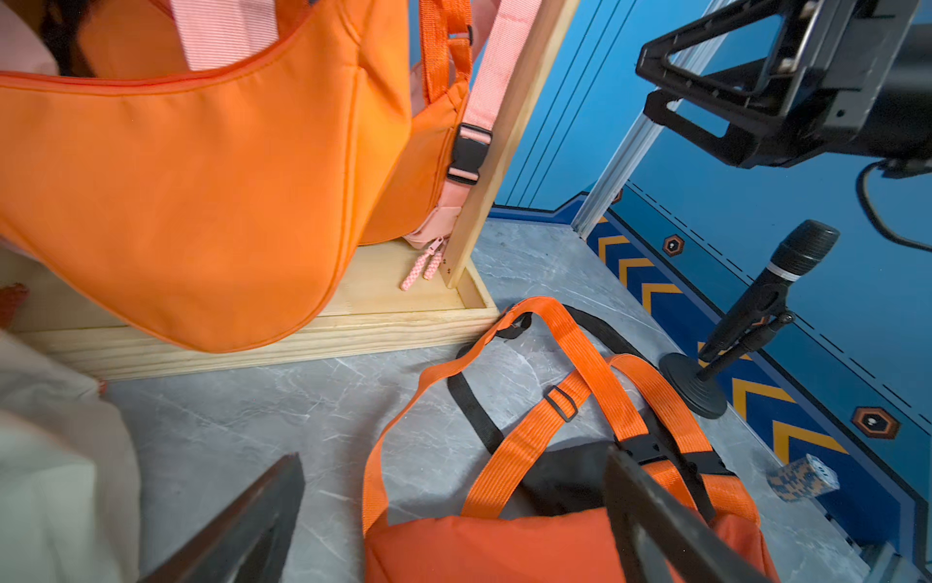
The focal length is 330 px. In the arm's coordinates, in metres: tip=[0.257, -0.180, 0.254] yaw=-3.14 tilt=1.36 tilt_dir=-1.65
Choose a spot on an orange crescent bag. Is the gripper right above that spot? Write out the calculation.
Orange crescent bag: at (192, 191)
Going straight down, the gripper lands: below the image
Error right in the image: about -0.155 m
Error up in the image: about 0.145 m
Image right, in the arm's axes = (cos(yaw), sin(yaw)) = (cos(-3.14), sin(-3.14)) = (-1.000, -0.002)
Image up, in the arm's axes = (-sin(yaw), cos(yaw)) = (0.002, -1.000)
Move = error right * image right + error up * image up = -0.155 * (-1.000, -0.002) + 0.145 * (0.002, -1.000) = (0.155, -0.145) m
Goal = tip + move = (0.257, -0.180) + (0.155, -0.145) = (0.412, -0.325) m
Length of the move = sqrt(0.155^2 + (-0.145)^2) = 0.212 m
Lined up (within 0.02 m)? 0.212 >= 0.02, so no
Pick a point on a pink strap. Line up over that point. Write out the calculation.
Pink strap: at (224, 29)
Going straight down, the gripper lands: below the image
Error right in the image: about -0.168 m
Error up in the image: about 0.216 m
Image right, in the arm's axes = (cos(yaw), sin(yaw)) = (cos(-3.14), sin(-3.14)) = (-1.000, -0.002)
Image up, in the arm's axes = (-sin(yaw), cos(yaw)) = (0.002, -1.000)
Move = error right * image right + error up * image up = -0.168 * (-1.000, -0.002) + 0.216 * (0.002, -1.000) = (0.168, -0.216) m
Goal = tip + move = (0.257, -0.180) + (0.168, -0.216) = (0.425, -0.396) m
Length of the move = sqrt(0.168^2 + (-0.216)^2) = 0.274 m
Already lined up (within 0.02 m)? 0.274 >= 0.02, so no
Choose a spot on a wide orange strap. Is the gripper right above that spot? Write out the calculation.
Wide orange strap: at (729, 496)
Going straight down, the gripper lands: below the image
Error right in the image: about 0.379 m
Error up in the image: about 0.092 m
Image right, in the arm's axes = (cos(yaw), sin(yaw)) = (cos(-3.14), sin(-3.14)) = (-1.000, -0.002)
Image up, in the arm's axes = (-sin(yaw), cos(yaw)) = (0.002, -1.000)
Move = error right * image right + error up * image up = 0.379 * (-1.000, -0.002) + 0.092 * (0.002, -1.000) = (-0.379, -0.093) m
Goal = tip + move = (0.257, -0.180) + (-0.379, -0.093) = (-0.122, -0.273) m
Length of the move = sqrt((-0.379)^2 + (-0.093)^2) = 0.390 m
Lined up (within 0.02 m)? 0.390 >= 0.02, so no
